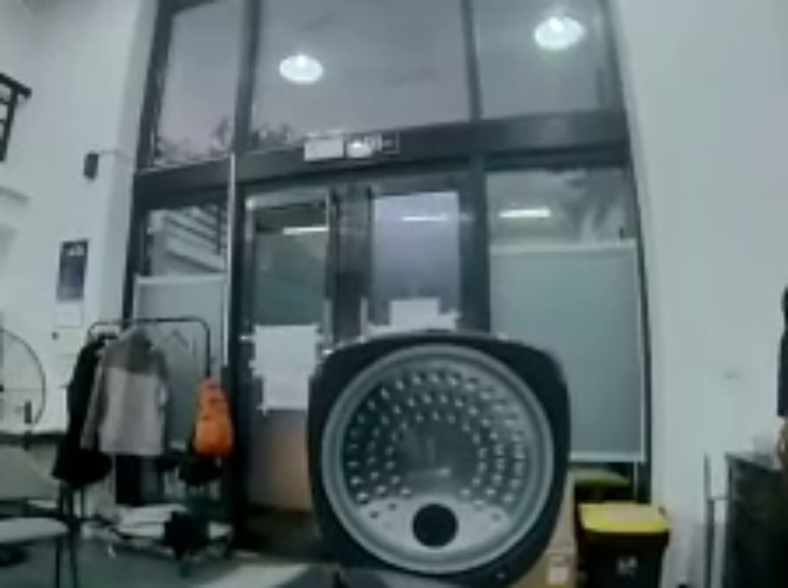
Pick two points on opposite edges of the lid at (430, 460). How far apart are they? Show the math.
True size ≈ 25.7 cm
Endpoints: (309, 460), (569, 460)
Size in pixels = 569 - 309 = 260 px
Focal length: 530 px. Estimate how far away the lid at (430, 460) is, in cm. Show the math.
Depth = focal length · true size / size in pixels = 530 · 25.7 / 260 = 52.4 cm
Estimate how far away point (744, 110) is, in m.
2.382
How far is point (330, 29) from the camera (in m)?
3.599
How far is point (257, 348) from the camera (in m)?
3.431
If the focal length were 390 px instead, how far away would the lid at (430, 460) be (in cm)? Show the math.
Depth = focal length · true size / size in pixels = 390 · 25.7 / 260 = 38.5 cm
